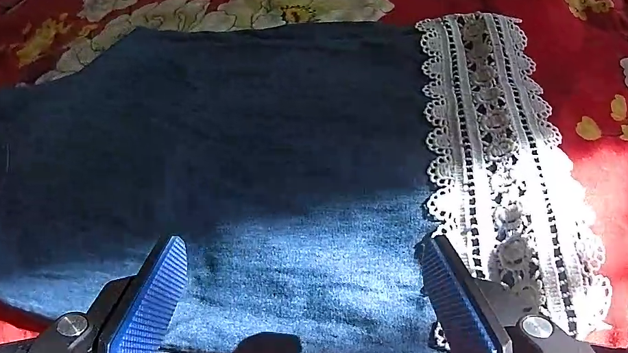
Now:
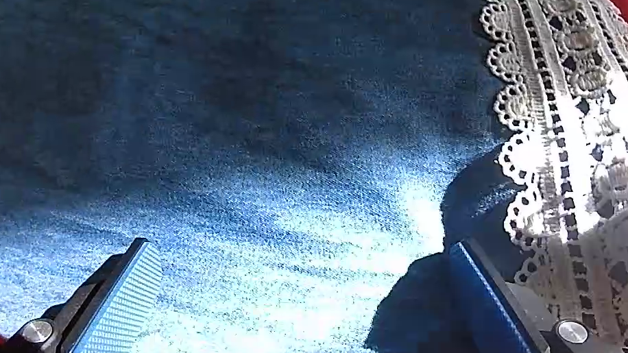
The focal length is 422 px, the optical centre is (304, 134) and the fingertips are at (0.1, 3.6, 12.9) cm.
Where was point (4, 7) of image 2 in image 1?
[79, 101]
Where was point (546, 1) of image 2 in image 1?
[477, 93]
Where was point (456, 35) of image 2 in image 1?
[407, 123]
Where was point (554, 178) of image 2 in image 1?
[465, 215]
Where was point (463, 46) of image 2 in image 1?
[411, 130]
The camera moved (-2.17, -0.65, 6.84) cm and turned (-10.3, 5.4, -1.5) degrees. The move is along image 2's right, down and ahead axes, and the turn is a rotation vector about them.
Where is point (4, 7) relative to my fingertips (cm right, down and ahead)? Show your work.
Match in image 1: (79, 101)
Lens distortion: too large to triangulate
Depth ≈ 17.8 cm
Right of the camera ≈ -16.2 cm
Down from the camera ≈ -6.9 cm
From the fingertips = (right, down, depth) − fingertips = (-16.2, -6.9, 17.8) − (0.1, 3.6, 12.9) = (-16.3, -10.5, 4.9) cm
Would closing now pinch that exact spot? no
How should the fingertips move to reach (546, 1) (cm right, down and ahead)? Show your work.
Match in image 1: (477, 93)
Lens distortion: too large to triangulate
Depth ≈ 13.8 cm
Right of the camera ≈ 9.4 cm
Down from the camera ≈ -5.2 cm
From the fingertips = (right, down, depth) − fingertips = (9.4, -5.2, 13.8) − (0.1, 3.6, 12.9) = (9.3, -8.8, 0.9) cm
Would closing now pinch that exact spot? no
